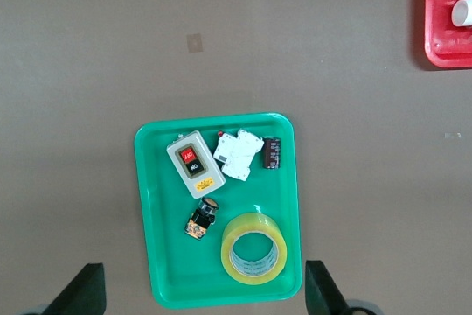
### If both sat the same distance from one lamp, which of the tape or the green tray seen at (189, 276) would cast the smaller shadow?
The tape

### If the tape and the green tray seen at (189, 276) were each packed in a box cut exactly to size, which box would the tape go into, the smaller box or the bigger box?
The smaller box

